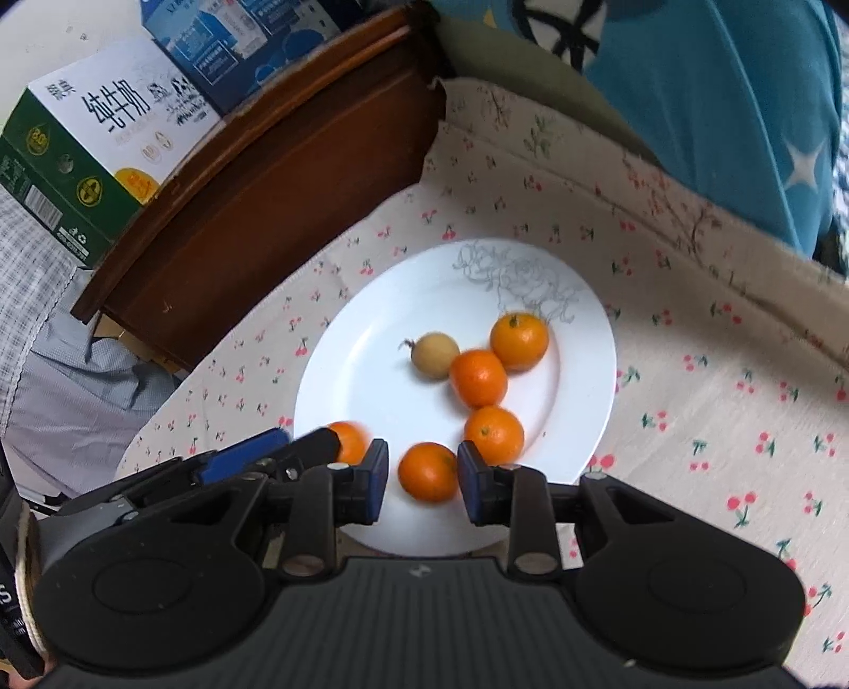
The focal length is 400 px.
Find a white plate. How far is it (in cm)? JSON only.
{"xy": [455, 290], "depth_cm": 26.2}
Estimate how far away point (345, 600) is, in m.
0.048
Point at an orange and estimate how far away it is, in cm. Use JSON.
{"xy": [493, 429], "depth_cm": 17.5}
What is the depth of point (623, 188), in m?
0.174
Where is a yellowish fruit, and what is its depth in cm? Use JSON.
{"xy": [434, 350], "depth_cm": 21.9}
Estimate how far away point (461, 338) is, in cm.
24.2
